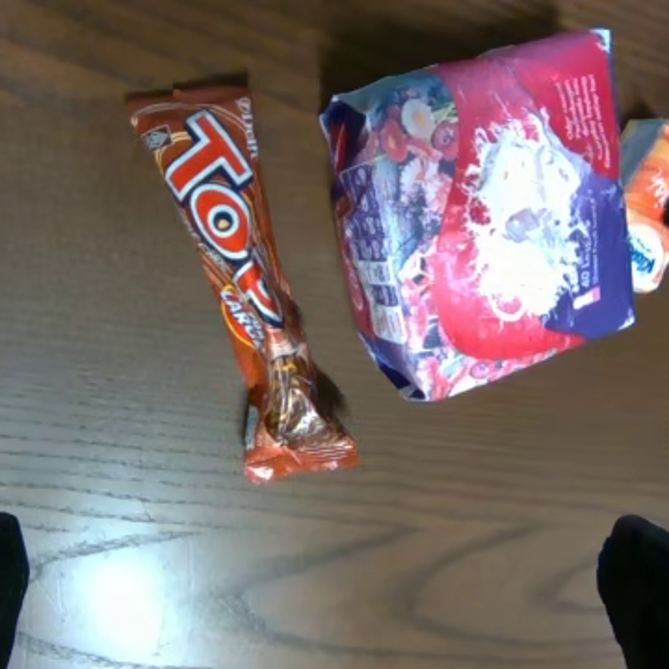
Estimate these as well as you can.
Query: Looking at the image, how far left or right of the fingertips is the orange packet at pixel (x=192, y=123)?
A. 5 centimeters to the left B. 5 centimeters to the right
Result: A
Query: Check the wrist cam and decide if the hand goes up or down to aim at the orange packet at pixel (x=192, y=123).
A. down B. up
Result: B
